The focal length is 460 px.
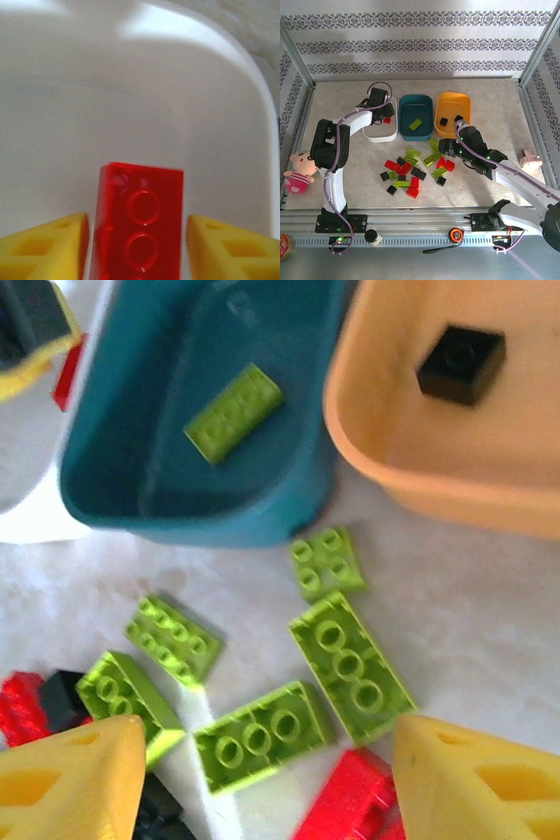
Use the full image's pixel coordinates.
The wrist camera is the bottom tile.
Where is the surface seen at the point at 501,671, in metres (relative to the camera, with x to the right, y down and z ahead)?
(0.097, 0.049, 0.203)

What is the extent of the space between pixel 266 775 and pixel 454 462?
0.180 meters

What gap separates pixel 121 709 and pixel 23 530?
14.9 centimetres

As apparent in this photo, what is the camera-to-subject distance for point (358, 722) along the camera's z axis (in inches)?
7.96

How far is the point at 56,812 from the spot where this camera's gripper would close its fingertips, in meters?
0.045

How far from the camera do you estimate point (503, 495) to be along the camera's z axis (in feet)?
0.535

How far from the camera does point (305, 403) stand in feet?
0.954

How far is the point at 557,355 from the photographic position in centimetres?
23.4

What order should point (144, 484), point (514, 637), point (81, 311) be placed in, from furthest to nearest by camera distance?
point (81, 311)
point (144, 484)
point (514, 637)

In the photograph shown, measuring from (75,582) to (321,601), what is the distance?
19.5 centimetres

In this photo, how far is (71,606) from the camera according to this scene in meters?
0.322

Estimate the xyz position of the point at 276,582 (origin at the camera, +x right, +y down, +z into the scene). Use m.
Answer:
(-0.002, 0.013, 0.262)

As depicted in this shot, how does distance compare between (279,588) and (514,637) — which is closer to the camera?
(514,637)

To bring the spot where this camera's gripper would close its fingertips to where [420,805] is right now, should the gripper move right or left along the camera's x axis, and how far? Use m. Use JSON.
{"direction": "right", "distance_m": 0.026}

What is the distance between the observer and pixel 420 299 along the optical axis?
0.265 metres

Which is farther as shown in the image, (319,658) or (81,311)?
(81,311)

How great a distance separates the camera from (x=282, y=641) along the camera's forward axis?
0.249m

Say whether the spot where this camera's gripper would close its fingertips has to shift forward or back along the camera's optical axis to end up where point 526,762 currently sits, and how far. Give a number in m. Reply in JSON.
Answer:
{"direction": "back", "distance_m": 0.022}

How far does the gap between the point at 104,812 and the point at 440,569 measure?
0.635ft

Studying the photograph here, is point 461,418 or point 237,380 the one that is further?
point 237,380

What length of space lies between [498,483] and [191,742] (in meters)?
0.209

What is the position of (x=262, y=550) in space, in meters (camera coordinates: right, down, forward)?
(-0.010, -0.006, 0.273)

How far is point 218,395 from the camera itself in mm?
324

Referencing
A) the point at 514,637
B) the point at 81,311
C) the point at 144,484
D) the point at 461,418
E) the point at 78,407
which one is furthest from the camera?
the point at 81,311

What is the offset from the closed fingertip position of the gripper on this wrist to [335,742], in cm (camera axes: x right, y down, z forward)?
(2.9, 5.1, 12.7)

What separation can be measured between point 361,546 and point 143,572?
148mm

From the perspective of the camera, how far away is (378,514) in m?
0.251
